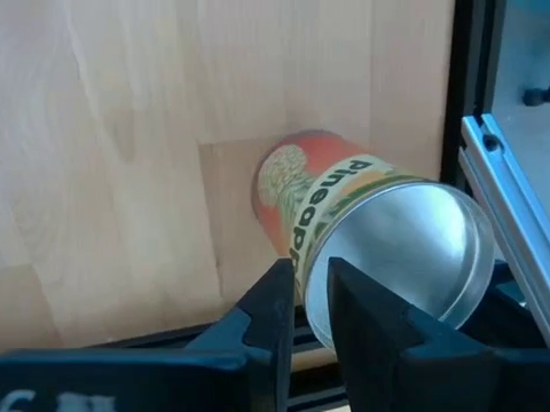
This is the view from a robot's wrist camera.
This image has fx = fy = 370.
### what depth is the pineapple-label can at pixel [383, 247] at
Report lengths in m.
0.129 m

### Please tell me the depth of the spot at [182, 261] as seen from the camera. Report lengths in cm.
20.8 cm

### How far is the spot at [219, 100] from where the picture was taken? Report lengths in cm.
18.4 cm

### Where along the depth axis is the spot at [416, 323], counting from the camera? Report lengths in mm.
67 mm

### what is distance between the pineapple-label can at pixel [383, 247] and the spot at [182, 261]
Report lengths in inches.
4.8 in

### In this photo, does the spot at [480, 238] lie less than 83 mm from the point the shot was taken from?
no

